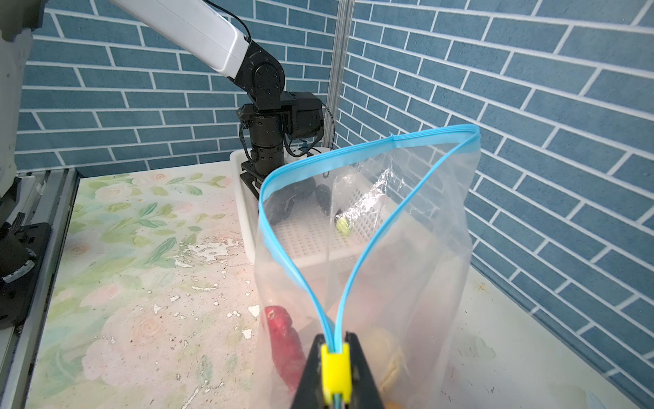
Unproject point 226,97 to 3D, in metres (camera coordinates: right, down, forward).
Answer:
(-0.299, -0.308, 0.648)

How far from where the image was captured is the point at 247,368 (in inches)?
11.99

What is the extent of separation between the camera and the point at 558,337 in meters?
0.445

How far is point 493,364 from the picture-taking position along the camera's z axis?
36.6cm

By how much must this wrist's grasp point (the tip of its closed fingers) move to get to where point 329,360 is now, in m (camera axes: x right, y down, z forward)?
(0.000, -0.007, -0.022)

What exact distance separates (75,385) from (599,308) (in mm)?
767

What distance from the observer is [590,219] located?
0.377 m

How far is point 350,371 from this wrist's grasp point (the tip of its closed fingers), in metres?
0.023

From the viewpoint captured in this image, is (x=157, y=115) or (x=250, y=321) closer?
(x=250, y=321)

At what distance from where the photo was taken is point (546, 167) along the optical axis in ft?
1.332

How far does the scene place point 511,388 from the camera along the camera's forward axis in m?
0.344

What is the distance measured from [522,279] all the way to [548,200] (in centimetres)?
16.1

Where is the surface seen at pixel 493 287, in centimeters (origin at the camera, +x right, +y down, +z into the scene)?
(33.9, 14.4, 48.8)

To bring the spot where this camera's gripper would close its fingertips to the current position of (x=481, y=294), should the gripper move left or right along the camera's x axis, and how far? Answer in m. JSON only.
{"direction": "right", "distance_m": 0.303}

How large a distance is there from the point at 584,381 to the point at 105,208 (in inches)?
36.20

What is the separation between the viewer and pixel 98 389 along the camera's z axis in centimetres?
26.6

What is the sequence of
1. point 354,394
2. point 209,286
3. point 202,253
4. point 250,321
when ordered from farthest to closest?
1. point 202,253
2. point 209,286
3. point 250,321
4. point 354,394

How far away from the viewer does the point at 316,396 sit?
0.064m

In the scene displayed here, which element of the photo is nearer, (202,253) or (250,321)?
(250,321)

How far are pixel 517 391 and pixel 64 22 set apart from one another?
3.212ft

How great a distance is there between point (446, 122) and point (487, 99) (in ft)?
0.286

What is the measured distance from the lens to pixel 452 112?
0.514 m

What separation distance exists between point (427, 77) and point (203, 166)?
0.624 meters

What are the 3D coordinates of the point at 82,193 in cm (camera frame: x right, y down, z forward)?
(-53.9, -4.3, 49.6)

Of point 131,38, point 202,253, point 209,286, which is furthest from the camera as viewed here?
point 131,38

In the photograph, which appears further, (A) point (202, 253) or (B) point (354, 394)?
(A) point (202, 253)

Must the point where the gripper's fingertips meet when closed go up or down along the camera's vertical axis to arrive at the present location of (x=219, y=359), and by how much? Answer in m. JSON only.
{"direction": "down", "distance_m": 0.131}
